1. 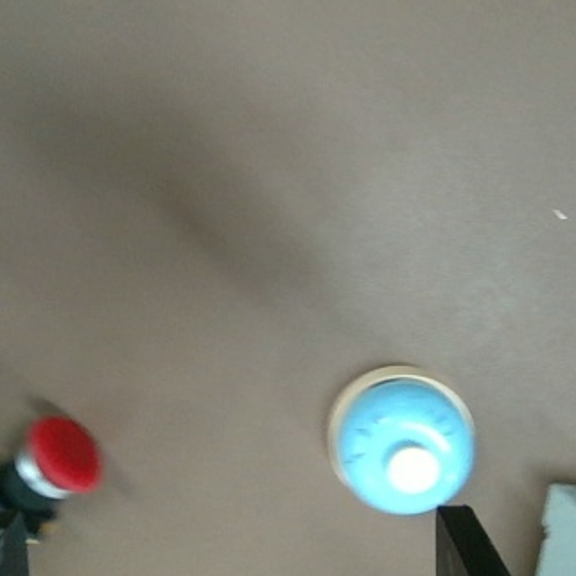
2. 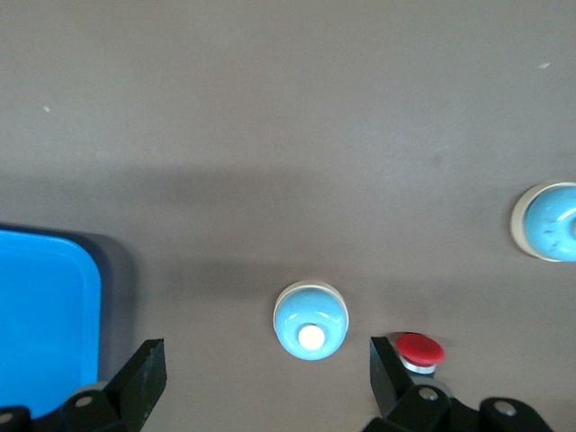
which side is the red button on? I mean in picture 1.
left
